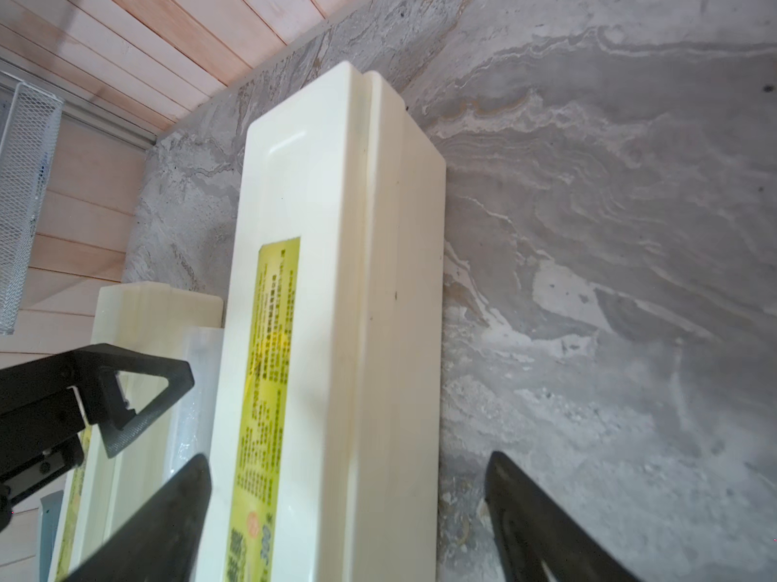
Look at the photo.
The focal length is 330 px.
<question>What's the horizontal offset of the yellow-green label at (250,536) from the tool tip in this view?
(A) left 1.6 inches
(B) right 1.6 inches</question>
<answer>A</answer>
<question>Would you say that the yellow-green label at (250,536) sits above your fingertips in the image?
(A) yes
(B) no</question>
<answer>B</answer>
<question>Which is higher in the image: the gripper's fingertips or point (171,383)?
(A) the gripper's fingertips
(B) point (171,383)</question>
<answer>B</answer>
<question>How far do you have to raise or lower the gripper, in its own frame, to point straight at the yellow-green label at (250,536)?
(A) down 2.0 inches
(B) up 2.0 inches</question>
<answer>A</answer>
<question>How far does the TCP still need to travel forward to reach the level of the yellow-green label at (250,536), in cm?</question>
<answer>1.1 centimeters</answer>
